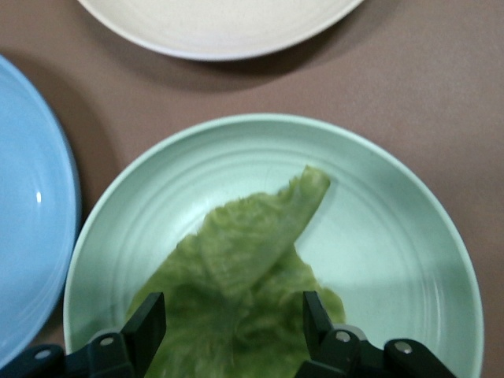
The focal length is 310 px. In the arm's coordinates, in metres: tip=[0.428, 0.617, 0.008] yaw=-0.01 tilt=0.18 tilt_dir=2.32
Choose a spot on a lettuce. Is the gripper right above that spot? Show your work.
Lettuce: at (236, 291)
Where the gripper would land: (233, 301)
Offset right in the picture ≈ 0.005 m
Offset up in the picture ≈ 0.009 m
Picture right, in the arm's axes = (cos(yaw), sin(yaw)) = (cos(-0.01), sin(-0.01)) = (1.000, -0.010)
Picture up, in the arm's axes = (-sin(yaw), cos(yaw)) = (0.010, 1.000)
Move = offset right × picture right + offset up × picture up = 0.005 × (1.000, -0.010) + 0.009 × (0.010, 1.000) = (0.005, 0.009) m
Goal = tip + move = (0.428, 0.617) + (0.005, 0.009) = (0.433, 0.626) m
Length of the move = √(0.005² + 0.009²) = 0.010 m
Lined up (within 0.02 m)? 0.010 < 0.02, so yes
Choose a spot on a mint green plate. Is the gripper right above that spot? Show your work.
Mint green plate: at (394, 213)
Where the gripper would land: (233, 301)
Offset right in the picture ≈ 0.082 m
Offset up in the picture ≈ 0.047 m
Picture right, in the arm's axes = (cos(yaw), sin(yaw)) = (cos(-0.01), sin(-0.01)) = (1.000, -0.010)
Picture up, in the arm's axes = (-sin(yaw), cos(yaw)) = (0.010, 1.000)
Move = offset right × picture right + offset up × picture up = 0.082 × (1.000, -0.010) + 0.047 × (0.010, 1.000) = (0.082, 0.046) m
Goal = tip + move = (0.428, 0.617) + (0.082, 0.046) = (0.510, 0.663) m
Length of the move = √(0.082² + 0.046²) = 0.094 m
Lined up (within 0.02 m)? 0.094 ≥ 0.02, so no
